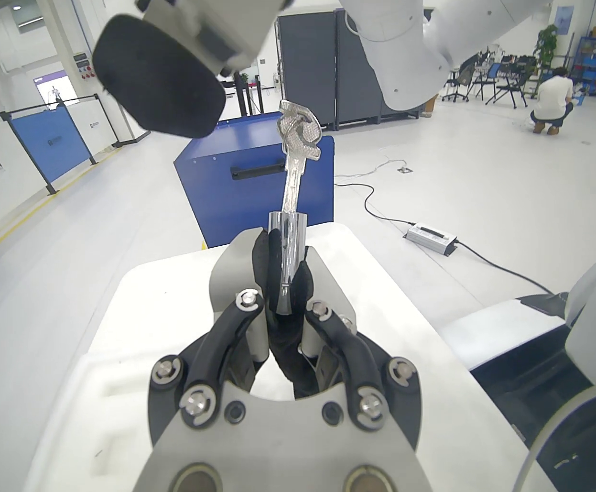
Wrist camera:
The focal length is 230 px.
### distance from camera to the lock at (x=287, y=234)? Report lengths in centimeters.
Its depth is about 10.7 cm.

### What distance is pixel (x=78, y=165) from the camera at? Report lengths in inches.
157.7 in.

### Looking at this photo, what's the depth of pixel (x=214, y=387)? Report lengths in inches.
2.4 in, roughly.

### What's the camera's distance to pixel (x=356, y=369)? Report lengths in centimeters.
Around 6.8 cm.

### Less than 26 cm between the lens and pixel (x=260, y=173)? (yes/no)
no

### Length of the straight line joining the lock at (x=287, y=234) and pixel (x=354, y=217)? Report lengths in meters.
It comes to 1.778 m.

